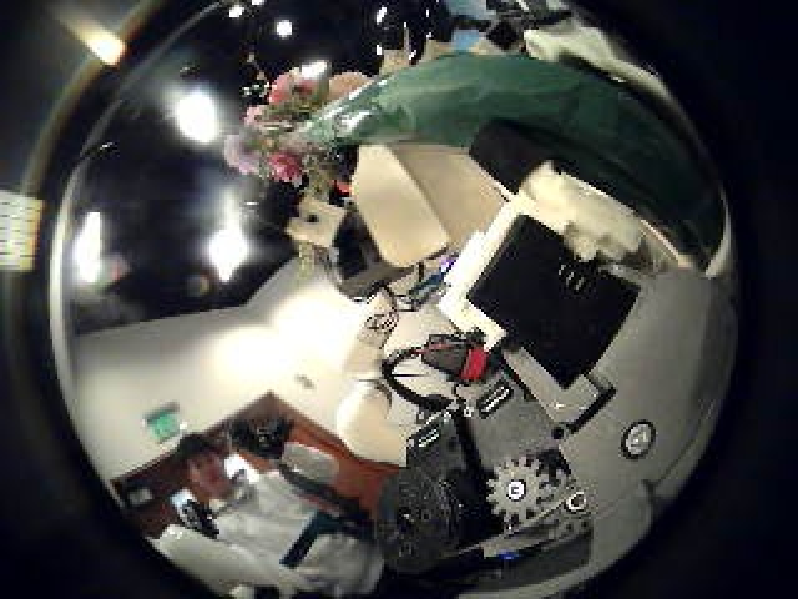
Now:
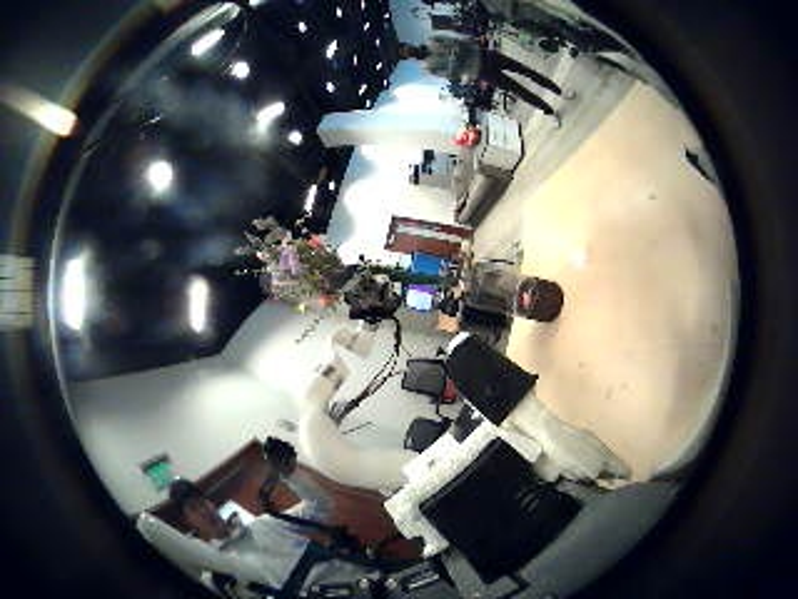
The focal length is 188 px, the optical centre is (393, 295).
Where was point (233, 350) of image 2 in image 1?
[257, 302]
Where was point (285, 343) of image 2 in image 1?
[311, 300]
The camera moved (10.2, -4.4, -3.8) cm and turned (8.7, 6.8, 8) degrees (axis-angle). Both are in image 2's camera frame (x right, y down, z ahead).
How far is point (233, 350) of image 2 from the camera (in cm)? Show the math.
In image 1: (257, 302)
Lens distortion: too large to triangulate
Estimated depth ≈ 202.4 cm
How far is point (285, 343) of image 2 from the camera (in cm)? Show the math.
In image 1: (311, 300)
Lens distortion: too large to triangulate
Estimated depth ≈ 229.7 cm
